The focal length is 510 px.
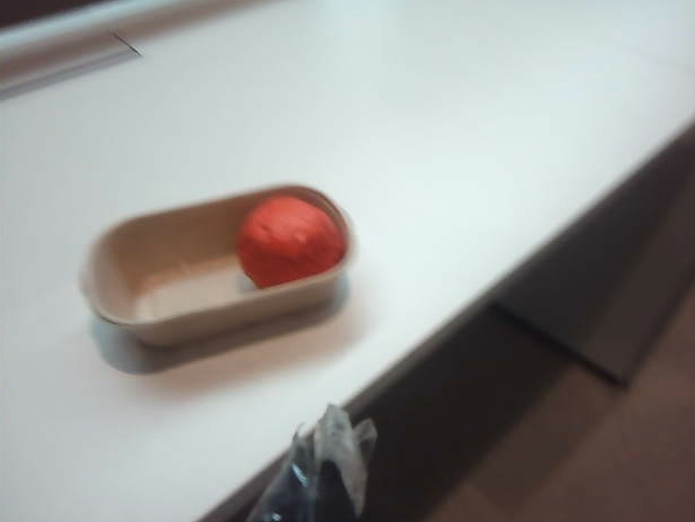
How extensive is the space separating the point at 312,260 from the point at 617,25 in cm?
70.3

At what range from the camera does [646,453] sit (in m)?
1.07

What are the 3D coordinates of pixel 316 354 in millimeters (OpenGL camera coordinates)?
(-22, -68, -367)

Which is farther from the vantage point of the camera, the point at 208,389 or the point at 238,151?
the point at 238,151

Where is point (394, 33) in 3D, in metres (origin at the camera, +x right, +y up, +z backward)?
(0.068, 0.330, -0.742)

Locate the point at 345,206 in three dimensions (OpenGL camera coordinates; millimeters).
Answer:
(-2, 51, -479)

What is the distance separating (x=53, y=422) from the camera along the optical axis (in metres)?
0.33

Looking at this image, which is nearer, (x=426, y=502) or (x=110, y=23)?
(x=110, y=23)

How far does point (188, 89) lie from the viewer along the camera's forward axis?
0.63 meters

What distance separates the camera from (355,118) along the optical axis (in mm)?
585

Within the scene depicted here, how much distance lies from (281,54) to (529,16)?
39.7cm

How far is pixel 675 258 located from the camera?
0.89 meters

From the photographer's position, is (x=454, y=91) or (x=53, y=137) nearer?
(x=53, y=137)

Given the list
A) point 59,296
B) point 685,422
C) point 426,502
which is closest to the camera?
point 59,296

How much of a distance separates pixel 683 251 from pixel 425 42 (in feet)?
1.87

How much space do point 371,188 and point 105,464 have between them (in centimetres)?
31.7

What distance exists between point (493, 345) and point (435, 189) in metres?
0.86

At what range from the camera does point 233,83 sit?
63.9 centimetres

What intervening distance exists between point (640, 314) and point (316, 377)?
0.89m

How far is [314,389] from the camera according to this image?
347 mm

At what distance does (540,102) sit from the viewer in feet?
2.00

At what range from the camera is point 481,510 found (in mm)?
1000

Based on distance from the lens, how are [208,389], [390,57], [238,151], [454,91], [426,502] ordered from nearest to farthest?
1. [208,389]
2. [238,151]
3. [454,91]
4. [390,57]
5. [426,502]
